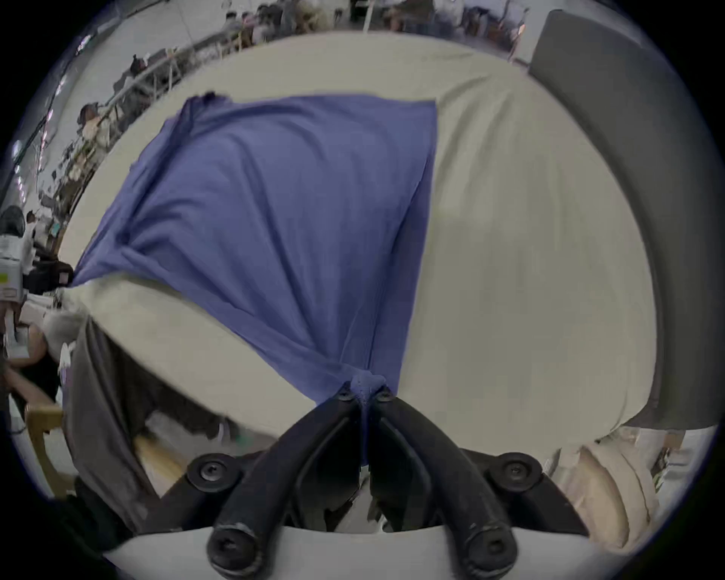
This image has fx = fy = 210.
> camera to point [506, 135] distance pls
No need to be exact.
221 millimetres
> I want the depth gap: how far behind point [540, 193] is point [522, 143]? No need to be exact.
29 millimetres
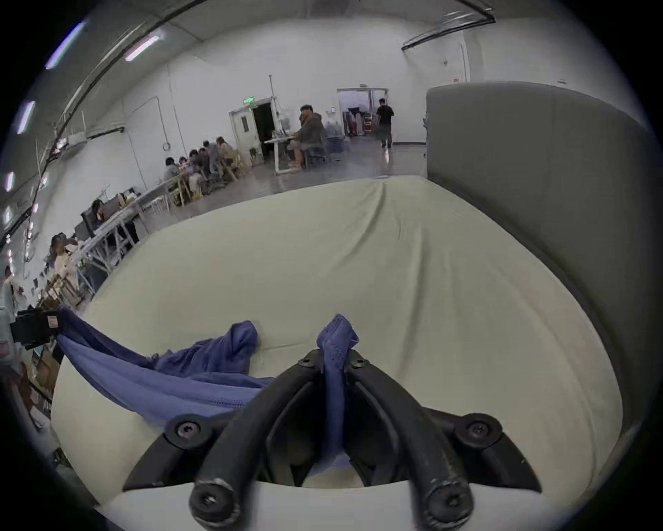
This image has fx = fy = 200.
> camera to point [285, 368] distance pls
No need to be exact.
281 millimetres
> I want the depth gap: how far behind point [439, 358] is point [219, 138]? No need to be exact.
3733 millimetres
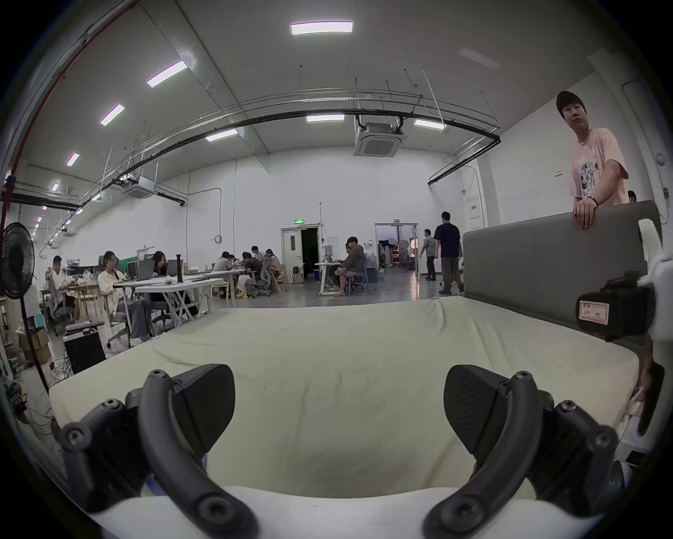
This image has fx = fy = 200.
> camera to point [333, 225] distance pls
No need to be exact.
7155 millimetres
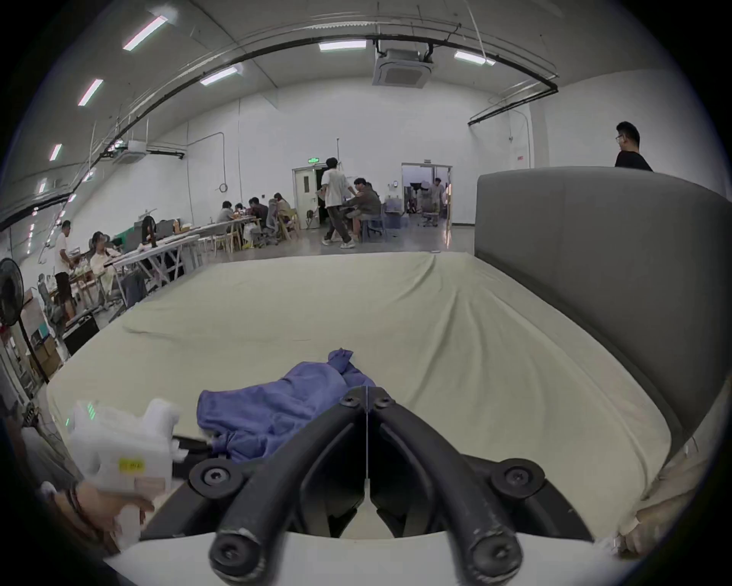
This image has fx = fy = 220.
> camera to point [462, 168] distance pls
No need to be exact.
6004 millimetres
